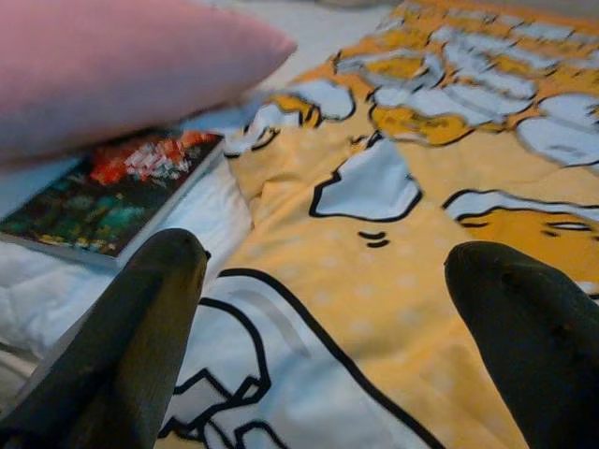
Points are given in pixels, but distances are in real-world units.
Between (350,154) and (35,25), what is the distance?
32.4 cm

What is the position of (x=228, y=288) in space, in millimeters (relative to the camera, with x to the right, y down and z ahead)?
(-48, 45, 260)

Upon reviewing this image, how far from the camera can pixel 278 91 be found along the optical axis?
525 millimetres

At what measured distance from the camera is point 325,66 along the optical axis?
2.099 feet

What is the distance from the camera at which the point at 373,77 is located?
0.607m

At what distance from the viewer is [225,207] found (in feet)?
1.182

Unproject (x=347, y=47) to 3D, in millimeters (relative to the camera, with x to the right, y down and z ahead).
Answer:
(98, -350, 749)

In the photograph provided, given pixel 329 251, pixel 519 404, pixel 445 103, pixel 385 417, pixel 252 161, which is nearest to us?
pixel 519 404

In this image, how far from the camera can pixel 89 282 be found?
307mm

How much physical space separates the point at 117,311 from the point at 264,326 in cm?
18.6

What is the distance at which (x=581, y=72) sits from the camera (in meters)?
0.709

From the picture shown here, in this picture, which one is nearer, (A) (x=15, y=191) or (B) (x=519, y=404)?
(B) (x=519, y=404)

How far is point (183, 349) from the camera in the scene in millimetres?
89

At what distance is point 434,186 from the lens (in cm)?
38.6

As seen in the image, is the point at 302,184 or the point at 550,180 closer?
the point at 302,184

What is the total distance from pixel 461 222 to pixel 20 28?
44.7 cm

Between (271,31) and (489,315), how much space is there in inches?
18.33

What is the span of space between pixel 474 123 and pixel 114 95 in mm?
446

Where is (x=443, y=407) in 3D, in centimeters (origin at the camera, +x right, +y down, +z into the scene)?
(7.8, 9.9, 20.4)

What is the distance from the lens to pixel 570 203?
374mm

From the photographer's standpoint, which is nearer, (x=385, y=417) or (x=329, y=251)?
(x=385, y=417)

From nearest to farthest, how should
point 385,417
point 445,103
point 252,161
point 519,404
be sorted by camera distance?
1. point 519,404
2. point 385,417
3. point 252,161
4. point 445,103

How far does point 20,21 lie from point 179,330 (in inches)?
16.62
